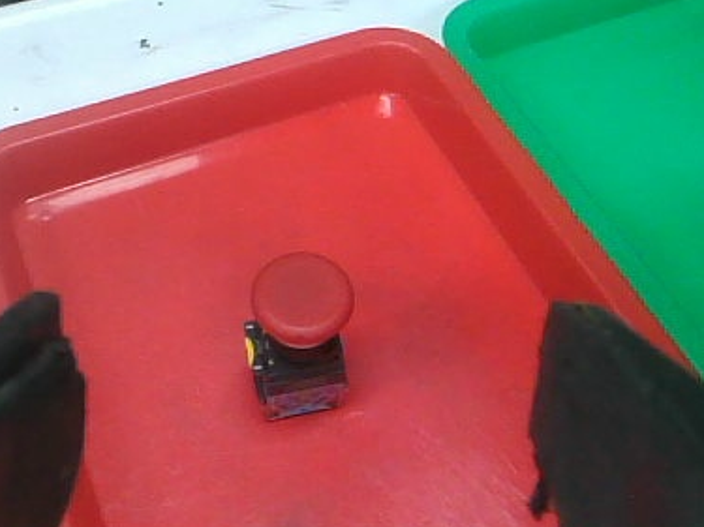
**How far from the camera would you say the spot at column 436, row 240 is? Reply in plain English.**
The distance from the camera to the spot at column 436, row 240 is 45.2 centimetres.

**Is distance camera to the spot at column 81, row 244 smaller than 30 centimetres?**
no

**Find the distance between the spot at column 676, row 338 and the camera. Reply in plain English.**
From where the picture was taken, the spot at column 676, row 338 is about 40.6 centimetres away.

